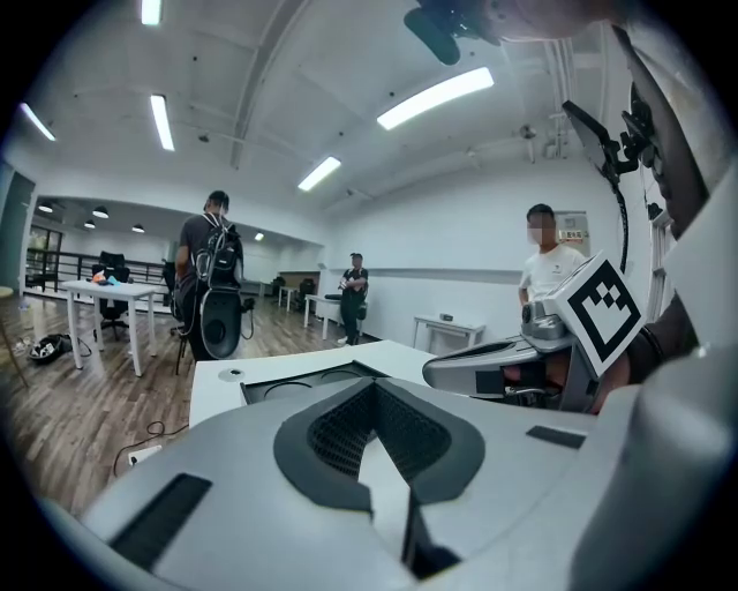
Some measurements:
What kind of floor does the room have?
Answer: It has a wood-look plank floor in brown and grey tones.
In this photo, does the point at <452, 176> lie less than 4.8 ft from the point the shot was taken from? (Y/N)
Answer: N
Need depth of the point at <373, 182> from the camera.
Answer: 10.3 ft
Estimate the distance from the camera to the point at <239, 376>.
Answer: 1.1 ft
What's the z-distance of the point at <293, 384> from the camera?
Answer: 0.9 ft
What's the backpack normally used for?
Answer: It's used for carrying things on your back.
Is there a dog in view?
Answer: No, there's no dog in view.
